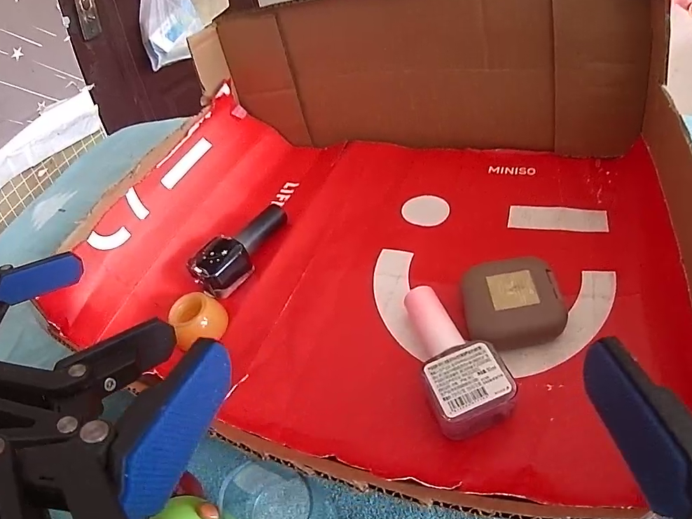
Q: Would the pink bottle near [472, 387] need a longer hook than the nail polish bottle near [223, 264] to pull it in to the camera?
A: no
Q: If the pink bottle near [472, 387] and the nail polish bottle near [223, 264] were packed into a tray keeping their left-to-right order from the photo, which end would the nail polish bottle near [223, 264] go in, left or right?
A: left
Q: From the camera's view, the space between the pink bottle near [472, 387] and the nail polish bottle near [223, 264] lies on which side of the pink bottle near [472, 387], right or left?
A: left
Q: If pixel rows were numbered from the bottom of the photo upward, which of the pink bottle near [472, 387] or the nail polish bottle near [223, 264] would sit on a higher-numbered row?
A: the nail polish bottle
